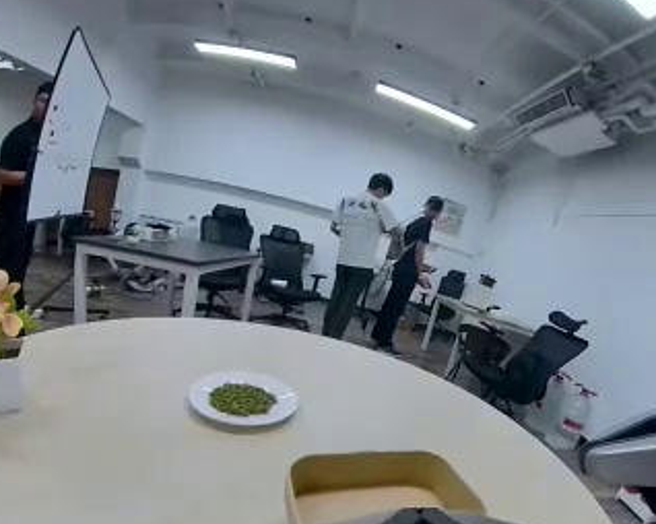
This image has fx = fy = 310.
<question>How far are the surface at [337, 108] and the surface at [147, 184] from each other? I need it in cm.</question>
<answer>It's about 326 cm.</answer>
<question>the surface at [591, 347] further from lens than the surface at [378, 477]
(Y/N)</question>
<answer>Y</answer>
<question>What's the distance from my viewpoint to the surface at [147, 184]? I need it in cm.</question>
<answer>It's roughly 526 cm from the lens.</answer>
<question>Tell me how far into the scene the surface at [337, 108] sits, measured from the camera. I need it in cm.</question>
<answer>Somewhere near 508 cm.</answer>
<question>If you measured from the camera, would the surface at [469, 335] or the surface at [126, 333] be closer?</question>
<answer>The surface at [126, 333], by the look of it.</answer>
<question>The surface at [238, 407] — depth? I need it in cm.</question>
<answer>That's 40 cm.</answer>
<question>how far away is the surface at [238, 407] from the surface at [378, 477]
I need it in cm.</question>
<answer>Around 22 cm.</answer>
